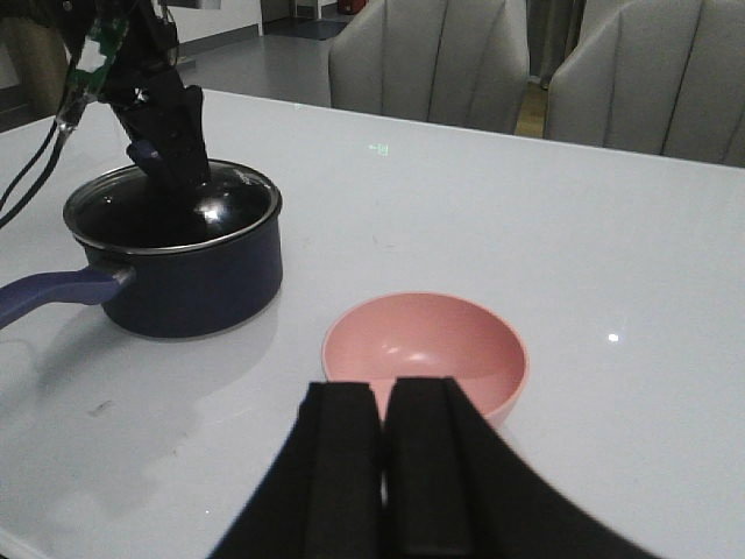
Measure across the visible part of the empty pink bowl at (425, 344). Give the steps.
Real span ≈ 13.3 cm
Edge pixels: (323, 349), (527, 364)
Apparent span = √((527 - 323)² + (364 - 349)²) = 205 px
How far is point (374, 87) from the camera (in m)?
1.413
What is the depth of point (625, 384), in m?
0.430
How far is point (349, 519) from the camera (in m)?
0.072
